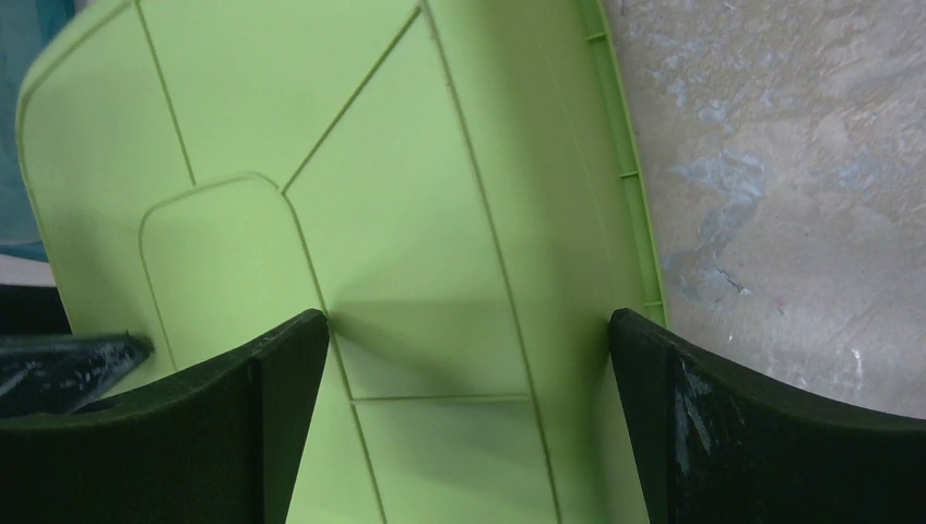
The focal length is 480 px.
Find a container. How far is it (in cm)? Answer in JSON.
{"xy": [355, 158], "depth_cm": 13.5}
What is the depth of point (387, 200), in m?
0.13
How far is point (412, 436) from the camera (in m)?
0.15
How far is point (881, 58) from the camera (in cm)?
14.6
